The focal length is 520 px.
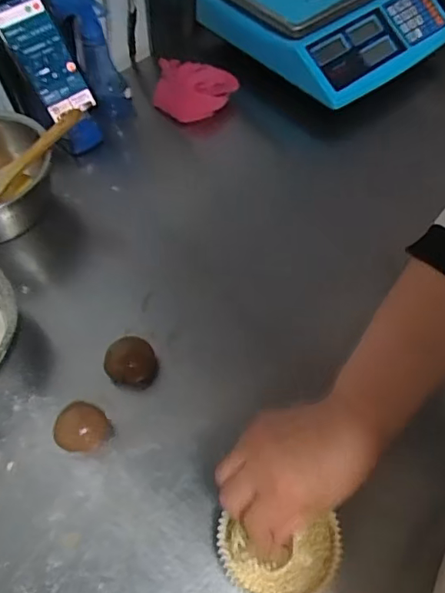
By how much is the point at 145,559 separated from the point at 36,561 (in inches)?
3.64

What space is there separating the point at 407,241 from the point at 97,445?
0.392 metres

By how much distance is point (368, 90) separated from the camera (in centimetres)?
72.7

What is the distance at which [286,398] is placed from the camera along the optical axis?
510mm

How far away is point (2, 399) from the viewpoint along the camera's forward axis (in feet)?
1.750

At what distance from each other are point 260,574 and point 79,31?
2.168ft

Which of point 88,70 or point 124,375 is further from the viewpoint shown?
point 88,70

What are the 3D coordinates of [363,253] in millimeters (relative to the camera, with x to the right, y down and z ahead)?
(162, -50, 595)

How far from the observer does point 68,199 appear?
68.6cm

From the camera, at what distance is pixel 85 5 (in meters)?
0.658

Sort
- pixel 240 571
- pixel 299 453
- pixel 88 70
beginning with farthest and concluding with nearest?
pixel 88 70, pixel 240 571, pixel 299 453

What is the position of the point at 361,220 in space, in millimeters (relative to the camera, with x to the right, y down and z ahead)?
(158, -86, 585)

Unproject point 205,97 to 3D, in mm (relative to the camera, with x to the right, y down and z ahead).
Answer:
(-24, -284, 745)

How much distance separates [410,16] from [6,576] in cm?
86.5

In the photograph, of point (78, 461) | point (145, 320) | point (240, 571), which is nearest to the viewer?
point (240, 571)

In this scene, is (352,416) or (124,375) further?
(124,375)

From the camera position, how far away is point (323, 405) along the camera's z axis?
37.9cm

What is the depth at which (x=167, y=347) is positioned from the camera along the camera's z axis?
560 millimetres

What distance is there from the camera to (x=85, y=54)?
71.1 cm

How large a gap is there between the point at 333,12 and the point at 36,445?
67.8 centimetres

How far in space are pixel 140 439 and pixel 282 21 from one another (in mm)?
567

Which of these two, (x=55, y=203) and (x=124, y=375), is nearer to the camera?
(x=124, y=375)

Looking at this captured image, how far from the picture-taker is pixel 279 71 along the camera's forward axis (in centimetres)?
75.0
